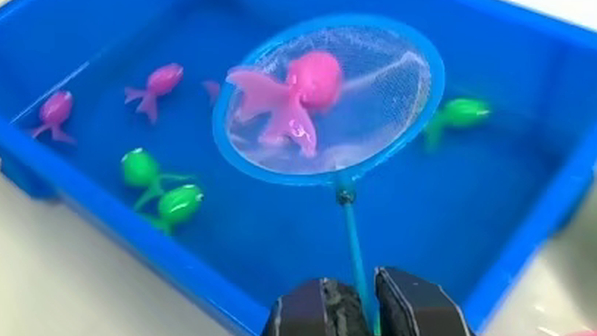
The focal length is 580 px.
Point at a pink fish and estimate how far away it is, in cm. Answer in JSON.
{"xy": [160, 82], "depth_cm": 34.6}
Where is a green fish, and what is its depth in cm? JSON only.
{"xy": [464, 112], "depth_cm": 29.5}
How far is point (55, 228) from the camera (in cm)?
32.1
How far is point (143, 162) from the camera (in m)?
0.309
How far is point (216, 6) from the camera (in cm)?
38.8
